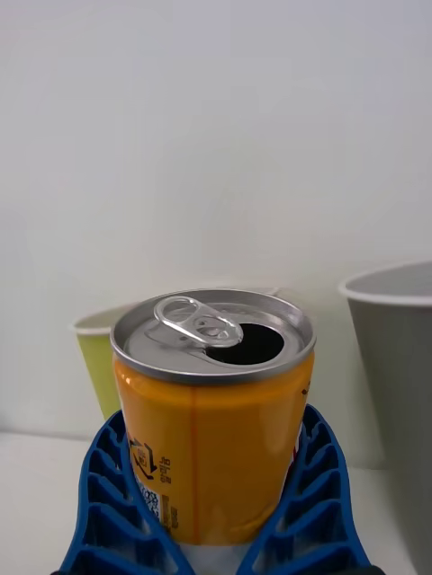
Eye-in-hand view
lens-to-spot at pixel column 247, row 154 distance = 39.1 centimeters.
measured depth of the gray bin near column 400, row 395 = 21.9 centimeters.
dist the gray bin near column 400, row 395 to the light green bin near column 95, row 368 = 22.3 centimeters.
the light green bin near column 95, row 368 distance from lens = 28.5 centimeters.
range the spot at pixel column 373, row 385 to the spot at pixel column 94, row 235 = 39.9 centimeters.
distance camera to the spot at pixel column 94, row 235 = 49.6 centimeters.
